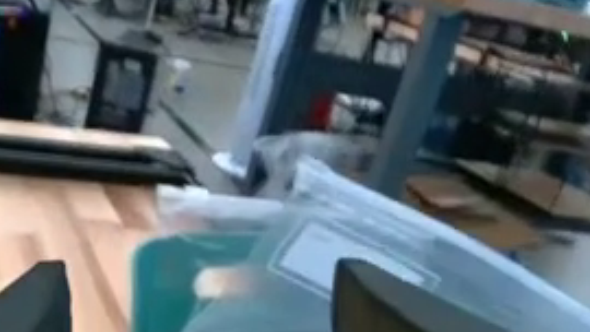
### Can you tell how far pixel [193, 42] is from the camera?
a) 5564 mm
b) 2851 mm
a) 5564 mm

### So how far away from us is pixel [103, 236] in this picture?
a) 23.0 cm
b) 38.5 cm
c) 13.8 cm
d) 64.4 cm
d) 64.4 cm

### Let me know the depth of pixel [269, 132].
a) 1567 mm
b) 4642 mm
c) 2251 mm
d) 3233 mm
c) 2251 mm

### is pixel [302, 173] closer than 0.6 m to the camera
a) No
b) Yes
b) Yes

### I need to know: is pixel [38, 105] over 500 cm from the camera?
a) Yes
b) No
b) No

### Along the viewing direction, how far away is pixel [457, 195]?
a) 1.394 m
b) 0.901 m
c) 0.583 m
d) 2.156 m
d) 2.156 m

